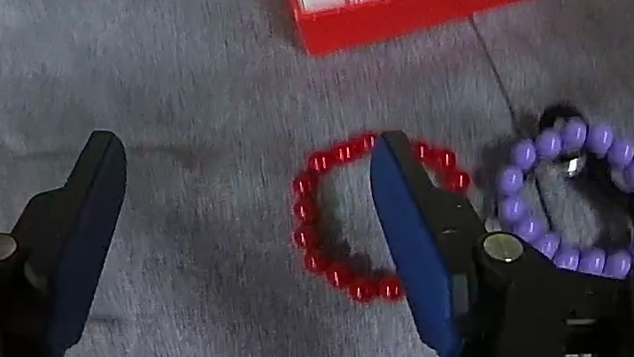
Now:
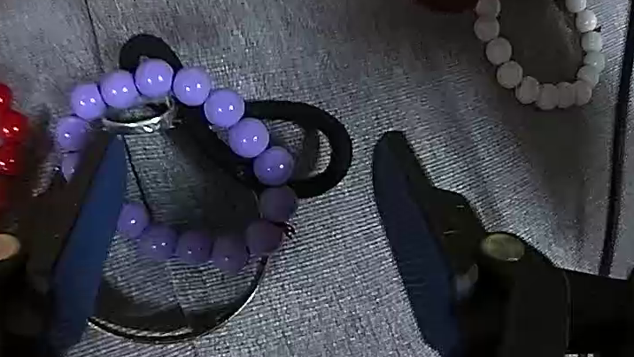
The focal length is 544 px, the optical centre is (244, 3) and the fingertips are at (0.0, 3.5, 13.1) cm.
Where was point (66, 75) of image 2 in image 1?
[492, 140]
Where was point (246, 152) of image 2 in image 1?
out of view
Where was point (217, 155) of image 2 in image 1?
[609, 190]
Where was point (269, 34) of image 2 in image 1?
out of view
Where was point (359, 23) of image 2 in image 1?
out of view
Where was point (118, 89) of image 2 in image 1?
[547, 143]
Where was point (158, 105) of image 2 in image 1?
[571, 155]
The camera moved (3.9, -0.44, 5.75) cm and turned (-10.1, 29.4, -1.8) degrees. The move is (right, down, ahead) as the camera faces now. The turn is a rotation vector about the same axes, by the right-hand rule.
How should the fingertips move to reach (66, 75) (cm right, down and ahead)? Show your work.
In image 1: (492, 140)
Lens distortion: too large to triangulate
Depth by eye ≈ 14.9 cm
Right of the camera ≈ -5.1 cm
Down from the camera ≈ 2.1 cm
Offset = (right, down, depth) - fingertips = (-5.1, 2.1, 14.9) - (0.0, 3.5, 13.1) = (-5.1, -1.4, 1.8) cm
Between the fingers? no
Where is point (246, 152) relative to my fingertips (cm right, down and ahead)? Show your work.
In image 1: out of view, so can't triangulate
Depth by eye ≈ 12.4 cm
Right of the camera = (x - centre x) · depth / focal length = (246 - 244) · 12.4 / 544 = 0.0 cm
Down from the camera = (y - centre y) · depth / focal length = (152 - 3) · 12.4 / 544 = 3.4 cm
Offset = (right, down, depth) - fingertips = (0.0, 3.4, 12.4) - (0.0, 3.5, 13.1) = (0.0, -0.1, -0.7) cm
Between the fingers? yes
